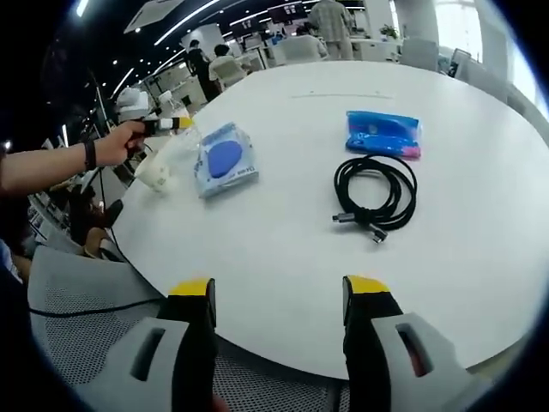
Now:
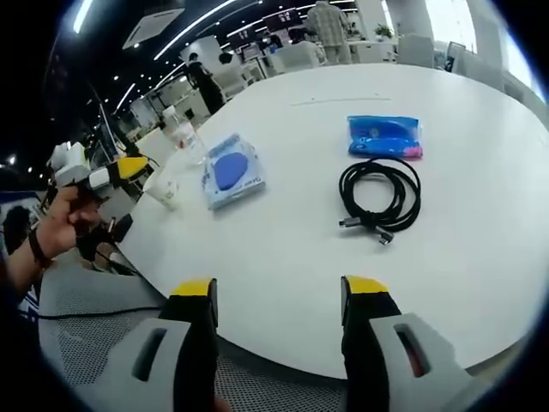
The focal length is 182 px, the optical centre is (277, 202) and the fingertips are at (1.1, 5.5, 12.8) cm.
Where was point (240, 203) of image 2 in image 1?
[233, 192]
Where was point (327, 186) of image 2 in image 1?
[322, 180]
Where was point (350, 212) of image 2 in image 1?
[344, 207]
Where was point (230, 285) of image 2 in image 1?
[222, 278]
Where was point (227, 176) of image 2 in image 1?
[220, 164]
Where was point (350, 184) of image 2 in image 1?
[345, 179]
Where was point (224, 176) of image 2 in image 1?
[217, 164]
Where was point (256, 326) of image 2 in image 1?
[249, 323]
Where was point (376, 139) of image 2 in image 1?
[374, 136]
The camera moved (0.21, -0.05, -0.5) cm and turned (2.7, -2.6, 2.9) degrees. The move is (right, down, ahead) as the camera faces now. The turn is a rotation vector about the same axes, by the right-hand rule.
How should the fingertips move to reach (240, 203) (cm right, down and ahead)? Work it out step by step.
Match in image 1: (233, 192)
Lens distortion: small
Corrected for the turn = (233, 192) rotated by (-2.7, 2.6, -2.9) degrees = (241, 203)
Parallax in x = 241 - 240 = 1 px, too small to triangulate
Depth: about 29.0 cm
Right of the camera = (x - centre x) * depth / focal length = (240 - 277) * 29.0 / 182 = -5.9 cm
Down from the camera = (y - centre y) * depth / focal length = (203 - 202) * 29.0 / 182 = 0.2 cm
Offset = (right, down, depth) - fingertips = (-5.9, 0.2, 29.0) - (1.1, 5.5, 12.8) = (-7.0, -5.3, 16.2) cm
Between the fingers? no
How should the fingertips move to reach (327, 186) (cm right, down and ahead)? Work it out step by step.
Match in image 1: (322, 180)
Lens distortion: small
Corrected for the turn = (322, 180) rotated by (-2.7, 2.6, -2.9) degrees = (330, 186)
Parallax in x = 330 - 327 = 3 px, too small to triangulate
Depth: about 25.0 cm
Right of the camera: about 7.0 cm
Down from the camera: about -2.3 cm
Offset = (right, down, depth) - fingertips = (7.0, -2.3, 25.0) - (1.1, 5.5, 12.8) = (5.9, -7.8, 12.2) cm
Between the fingers? no
